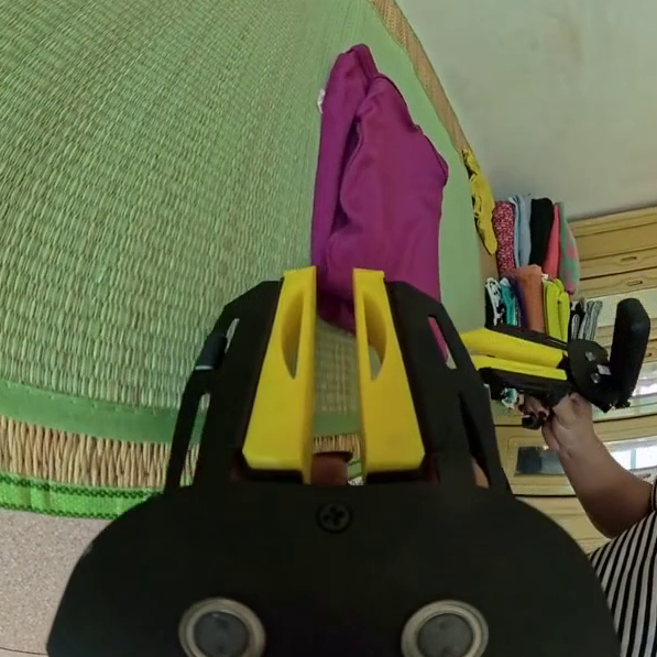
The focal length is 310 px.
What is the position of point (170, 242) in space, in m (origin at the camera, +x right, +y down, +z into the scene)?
(-0.083, -0.043, 0.146)

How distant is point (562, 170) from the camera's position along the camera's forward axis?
1113mm

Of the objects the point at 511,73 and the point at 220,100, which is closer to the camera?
the point at 220,100

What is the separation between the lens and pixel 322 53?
0.279 m

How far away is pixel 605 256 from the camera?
4.274 feet

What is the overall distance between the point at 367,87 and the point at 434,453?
418 mm

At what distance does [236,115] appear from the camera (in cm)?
18.4

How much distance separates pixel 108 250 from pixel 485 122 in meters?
1.363

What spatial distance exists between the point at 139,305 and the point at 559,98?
1.413 metres

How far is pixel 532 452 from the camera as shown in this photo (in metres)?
1.441

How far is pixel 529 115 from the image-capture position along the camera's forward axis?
87.2 cm

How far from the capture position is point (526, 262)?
46.91 inches

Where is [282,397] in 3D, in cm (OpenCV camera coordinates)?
(-1.2, 1.8, 7.9)

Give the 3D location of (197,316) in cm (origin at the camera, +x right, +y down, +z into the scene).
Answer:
(-7.0, -0.5, 15.8)

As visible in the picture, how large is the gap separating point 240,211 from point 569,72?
1.283 meters

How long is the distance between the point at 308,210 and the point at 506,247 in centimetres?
127.1

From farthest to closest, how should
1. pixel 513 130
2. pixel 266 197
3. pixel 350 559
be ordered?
pixel 513 130
pixel 266 197
pixel 350 559

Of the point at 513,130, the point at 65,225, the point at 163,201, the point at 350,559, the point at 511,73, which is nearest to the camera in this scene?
the point at 350,559

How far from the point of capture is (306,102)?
0.830ft

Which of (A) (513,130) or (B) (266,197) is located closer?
(B) (266,197)

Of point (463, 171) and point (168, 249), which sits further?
point (463, 171)

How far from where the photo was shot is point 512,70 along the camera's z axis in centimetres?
70.9

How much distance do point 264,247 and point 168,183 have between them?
0.077 metres
